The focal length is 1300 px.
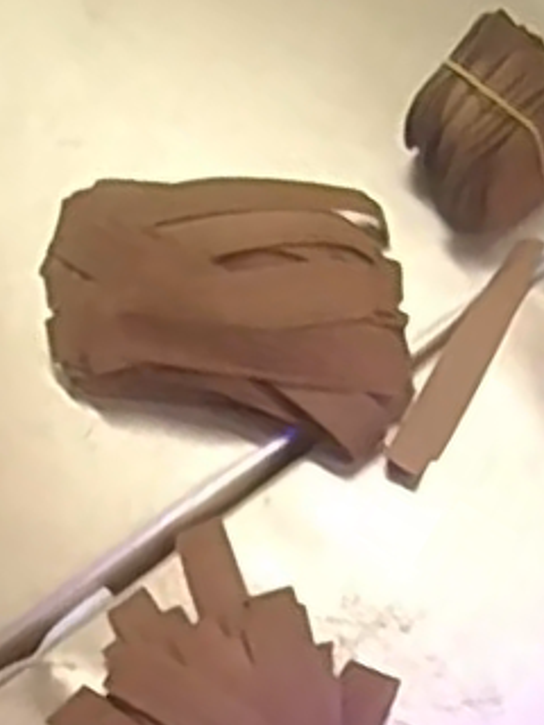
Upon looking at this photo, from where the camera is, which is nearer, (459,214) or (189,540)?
(189,540)

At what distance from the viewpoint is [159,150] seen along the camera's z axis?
57.9cm

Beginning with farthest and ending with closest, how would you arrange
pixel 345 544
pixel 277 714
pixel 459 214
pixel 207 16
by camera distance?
1. pixel 207 16
2. pixel 459 214
3. pixel 345 544
4. pixel 277 714

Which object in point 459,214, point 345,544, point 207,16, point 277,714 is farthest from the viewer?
point 207,16

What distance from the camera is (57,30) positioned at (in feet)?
2.020

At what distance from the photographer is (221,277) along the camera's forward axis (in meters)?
0.493

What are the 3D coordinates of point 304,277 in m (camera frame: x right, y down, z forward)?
(0.013, -0.032, 0.495)

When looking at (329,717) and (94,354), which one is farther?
(94,354)

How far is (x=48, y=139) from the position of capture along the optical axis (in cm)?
58.2

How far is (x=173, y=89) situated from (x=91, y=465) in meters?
0.191

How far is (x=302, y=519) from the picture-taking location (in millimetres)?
470

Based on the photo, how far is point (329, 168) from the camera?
1.869 feet

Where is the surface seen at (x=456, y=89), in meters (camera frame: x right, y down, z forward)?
(0.075, -0.111, 0.525)

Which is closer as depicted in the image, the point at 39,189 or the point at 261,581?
the point at 261,581

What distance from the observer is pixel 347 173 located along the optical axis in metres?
0.567

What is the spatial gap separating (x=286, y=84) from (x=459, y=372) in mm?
172

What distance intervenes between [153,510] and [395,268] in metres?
0.140

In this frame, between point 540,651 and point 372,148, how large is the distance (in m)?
0.238

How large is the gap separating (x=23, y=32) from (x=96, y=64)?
3.9 centimetres

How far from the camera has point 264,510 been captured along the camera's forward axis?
1.557 ft

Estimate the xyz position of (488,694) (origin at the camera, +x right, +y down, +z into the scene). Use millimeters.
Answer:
(73, 111, 431)

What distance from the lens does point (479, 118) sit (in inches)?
20.38

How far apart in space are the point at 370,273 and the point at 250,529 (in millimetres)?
116
